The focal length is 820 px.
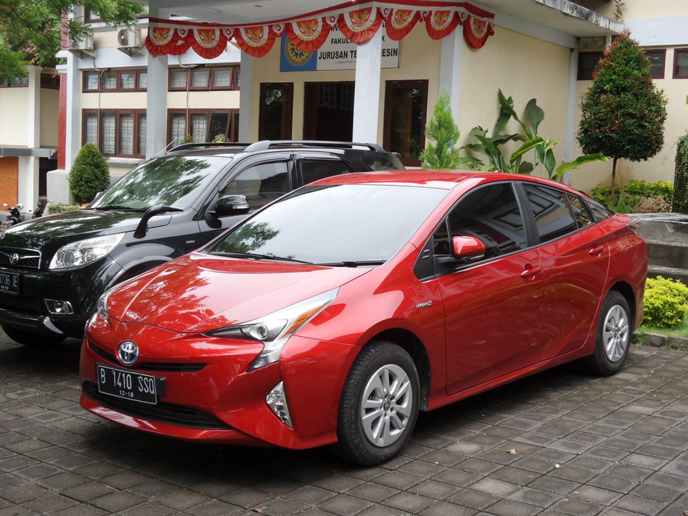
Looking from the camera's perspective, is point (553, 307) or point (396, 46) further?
point (396, 46)

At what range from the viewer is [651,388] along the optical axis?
654 centimetres

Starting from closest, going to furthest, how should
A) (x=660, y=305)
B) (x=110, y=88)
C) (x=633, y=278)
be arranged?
(x=633, y=278), (x=660, y=305), (x=110, y=88)

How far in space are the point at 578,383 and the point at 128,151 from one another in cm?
2000

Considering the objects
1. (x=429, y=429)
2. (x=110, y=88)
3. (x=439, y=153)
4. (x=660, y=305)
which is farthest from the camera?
(x=110, y=88)

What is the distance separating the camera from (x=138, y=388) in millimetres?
4441

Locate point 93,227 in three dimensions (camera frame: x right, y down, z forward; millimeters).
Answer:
(-2042, -246, 6699)

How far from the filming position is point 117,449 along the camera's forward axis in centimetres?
494

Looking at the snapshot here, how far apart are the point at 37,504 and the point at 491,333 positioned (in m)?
2.87

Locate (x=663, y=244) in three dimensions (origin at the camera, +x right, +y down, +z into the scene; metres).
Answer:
(3.84, -0.16, 9.85)

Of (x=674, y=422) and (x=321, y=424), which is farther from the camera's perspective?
(x=674, y=422)

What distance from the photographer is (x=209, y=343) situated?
14.1ft

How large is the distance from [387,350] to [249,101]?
45.5 feet

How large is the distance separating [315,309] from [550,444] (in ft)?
5.97

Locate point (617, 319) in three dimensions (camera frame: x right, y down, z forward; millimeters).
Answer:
(2248, 504, 6750)

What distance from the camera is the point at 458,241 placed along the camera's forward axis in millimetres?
5059

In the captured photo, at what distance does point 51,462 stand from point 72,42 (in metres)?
18.8

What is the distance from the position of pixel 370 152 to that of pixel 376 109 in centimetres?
450

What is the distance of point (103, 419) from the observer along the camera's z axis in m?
5.22

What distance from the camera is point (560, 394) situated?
628cm

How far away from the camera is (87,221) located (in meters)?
6.90

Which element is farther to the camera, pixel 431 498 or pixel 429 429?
pixel 429 429

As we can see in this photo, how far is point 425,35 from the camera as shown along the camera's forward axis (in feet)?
48.3
